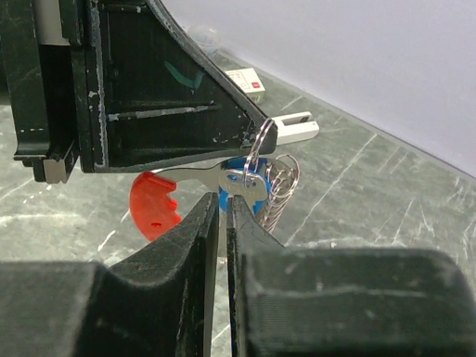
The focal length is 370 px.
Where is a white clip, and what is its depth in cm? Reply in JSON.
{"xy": [297, 127], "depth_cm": 57.6}
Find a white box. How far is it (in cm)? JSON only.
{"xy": [245, 78], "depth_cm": 59.9}
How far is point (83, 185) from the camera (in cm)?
46.6
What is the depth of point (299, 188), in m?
0.543
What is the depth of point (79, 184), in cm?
46.6
